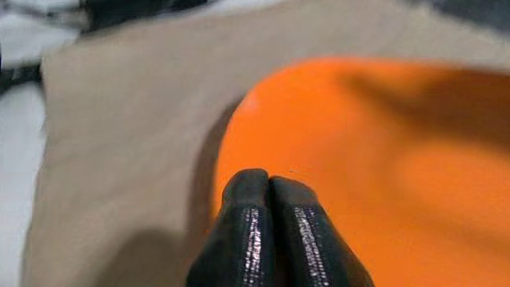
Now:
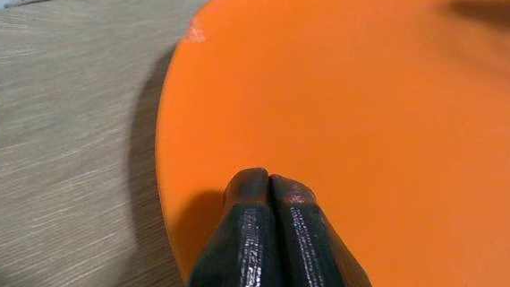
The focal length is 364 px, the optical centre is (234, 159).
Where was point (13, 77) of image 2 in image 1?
[64, 108]
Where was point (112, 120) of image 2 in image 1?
[146, 153]
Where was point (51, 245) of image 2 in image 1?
[88, 256]
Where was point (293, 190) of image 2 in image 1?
on the gripper
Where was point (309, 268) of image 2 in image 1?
on the gripper
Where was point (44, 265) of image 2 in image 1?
[81, 273]
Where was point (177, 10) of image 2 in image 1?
[210, 57]
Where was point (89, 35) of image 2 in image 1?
[131, 75]
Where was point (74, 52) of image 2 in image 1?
[117, 89]
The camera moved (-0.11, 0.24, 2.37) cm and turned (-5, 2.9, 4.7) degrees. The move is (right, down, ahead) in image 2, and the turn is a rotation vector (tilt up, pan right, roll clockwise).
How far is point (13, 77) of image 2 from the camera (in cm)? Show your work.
In image 1: (64, 108)
Lens distortion: small
Without the rotation = (64, 108) rotated by (5, -2.9, -4.7) degrees = (33, 89)
Shift in x = 33 - 13 = 20 px
Pixels from centre = 33 - 234 = -201 px
Depth = (focal length × move right - pixels from centre × move ahead) / shift = (364 × (-0.11) - (-201) × 2.37) / 20 = (-40.04 - (-476.37)) / 20 = 436.33 / 20 = 21.8 cm
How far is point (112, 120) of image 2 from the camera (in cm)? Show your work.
In image 1: (146, 153)
Lens distortion: small
Without the rotation = (146, 153) rotated by (5, -2.9, -4.7) degrees = (124, 129)
Shift in x = 124 - 112 = 12 px
Pixels from centre = 124 - 234 = -110 px
Depth = (focal length × move right - pixels from centre × move ahead) / shift = (364 × (-0.11) - (-110) × 2.37) / 12 = (-40.04 - (-260.7)) / 12 = 220.66 / 12 = 18.4 cm
